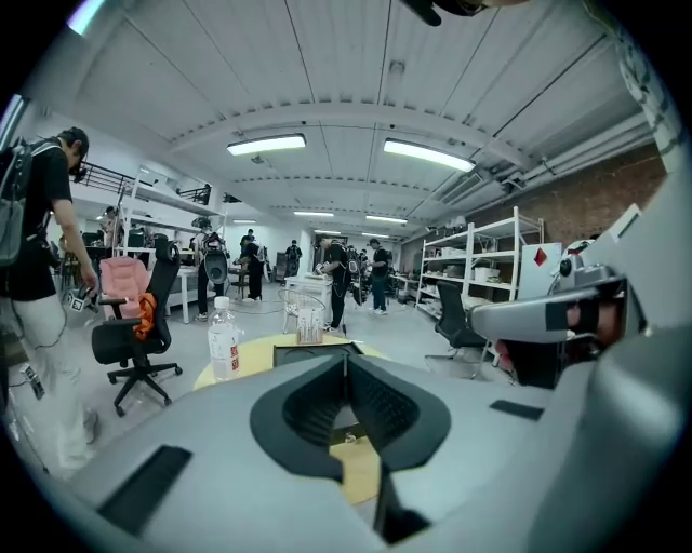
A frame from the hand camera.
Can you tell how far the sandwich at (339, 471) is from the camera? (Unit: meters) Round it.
not in the image
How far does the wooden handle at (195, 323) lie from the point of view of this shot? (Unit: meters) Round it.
no wooden handle in view
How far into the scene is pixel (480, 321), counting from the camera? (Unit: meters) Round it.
about 0.1 m
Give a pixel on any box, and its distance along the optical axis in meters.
(315, 349), 0.4 m
